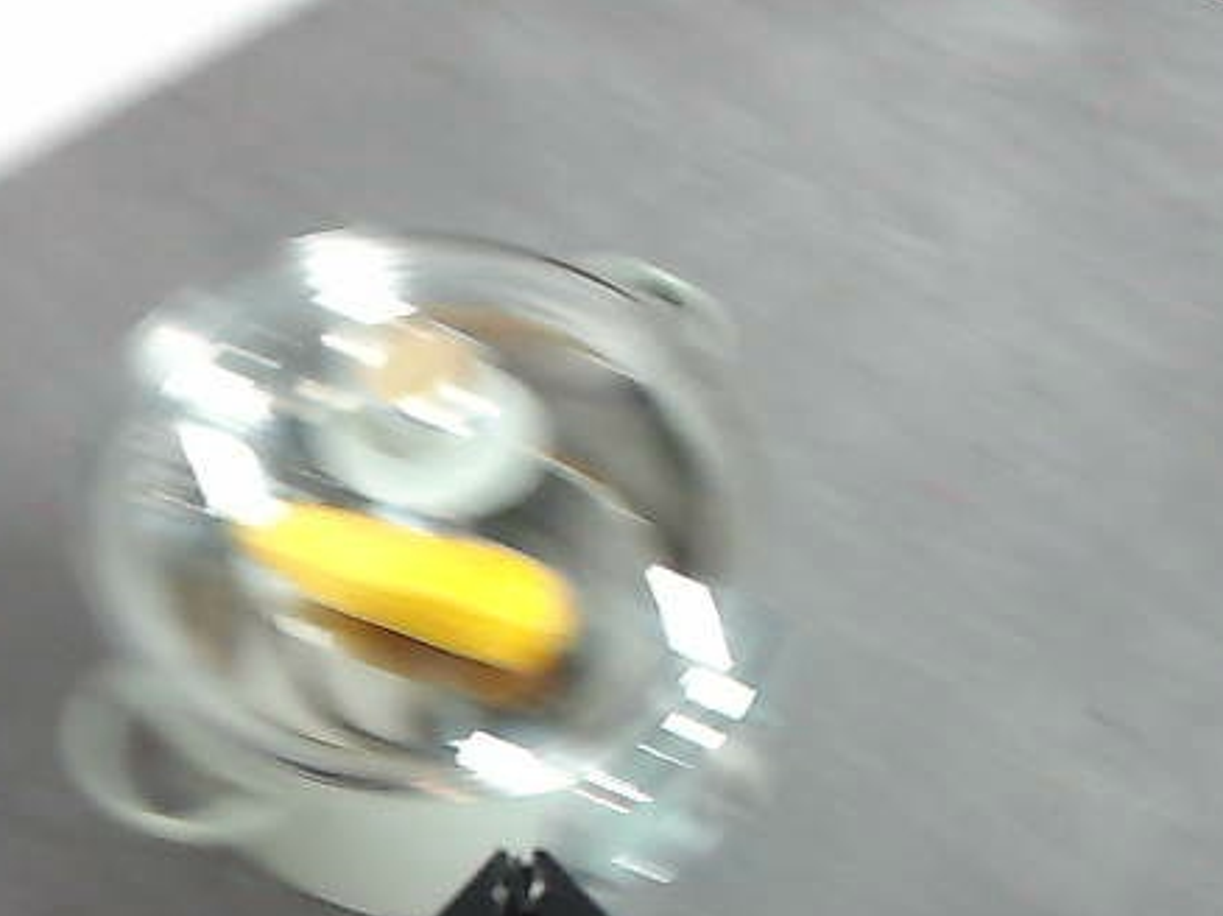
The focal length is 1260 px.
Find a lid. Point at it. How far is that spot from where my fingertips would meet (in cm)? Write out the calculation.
Where the fingertips would meet: at (519, 894), depth ≈ 13.3 cm
Lid: at (417, 495), depth ≈ 42.5 cm
Ahead = object depth − fingertip depth = 42.5 − 13.3 = 29.2 cm
Right of the fingertips ≈ -3.4 cm
Down from the fingertips ≈ -7.5 cm
Distance = √(ahead² + right² + down²) = √(29.2² + (-3.4)² + (-7.5)²) = 30.3 cm
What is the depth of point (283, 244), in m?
0.719
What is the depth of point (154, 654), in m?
0.424
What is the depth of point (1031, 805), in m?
0.539
